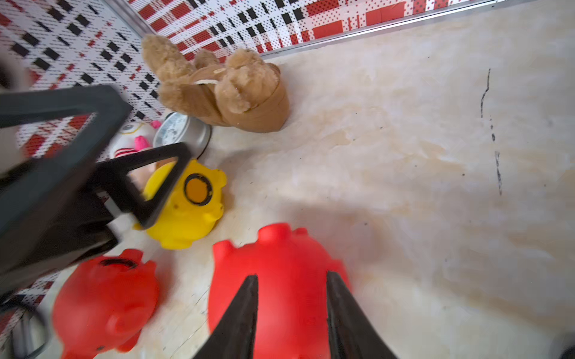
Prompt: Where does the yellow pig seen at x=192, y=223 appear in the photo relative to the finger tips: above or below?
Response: above

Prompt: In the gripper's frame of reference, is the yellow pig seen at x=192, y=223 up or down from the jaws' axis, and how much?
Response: down: 88 mm

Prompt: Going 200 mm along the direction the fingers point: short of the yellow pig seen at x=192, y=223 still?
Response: no

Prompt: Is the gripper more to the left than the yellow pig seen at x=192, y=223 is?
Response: no

